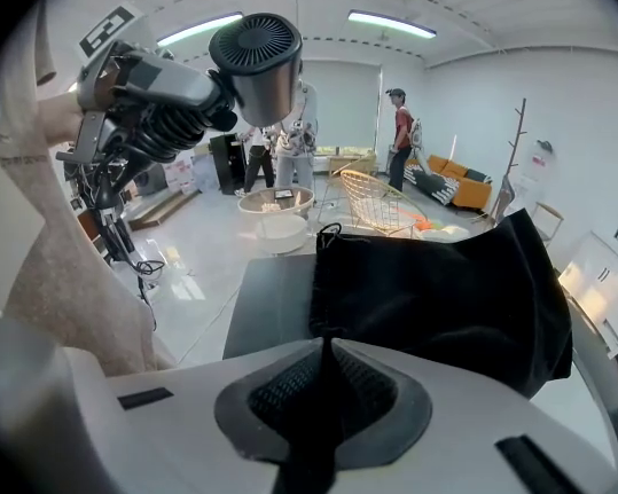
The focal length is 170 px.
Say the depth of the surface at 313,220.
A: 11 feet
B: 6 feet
B
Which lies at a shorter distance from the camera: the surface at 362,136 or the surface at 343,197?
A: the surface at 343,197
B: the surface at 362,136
A
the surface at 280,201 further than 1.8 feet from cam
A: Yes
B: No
A
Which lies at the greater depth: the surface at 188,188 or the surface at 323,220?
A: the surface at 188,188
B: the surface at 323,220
A
